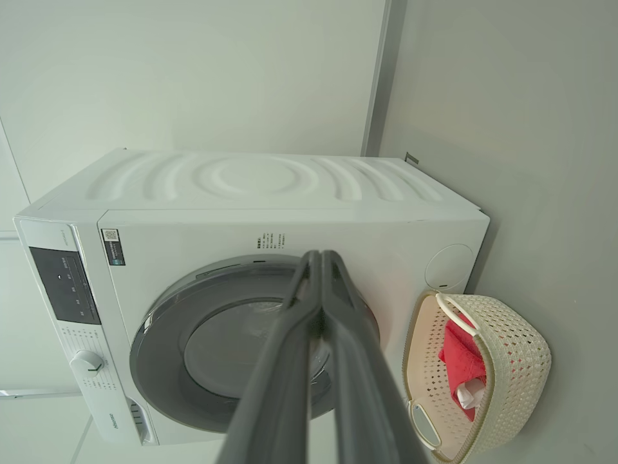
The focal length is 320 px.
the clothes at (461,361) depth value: 0.518 metres
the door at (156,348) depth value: 0.507 metres
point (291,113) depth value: 1.046 metres
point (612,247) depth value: 0.388 metres
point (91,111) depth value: 0.931 metres
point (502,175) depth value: 0.592 metres
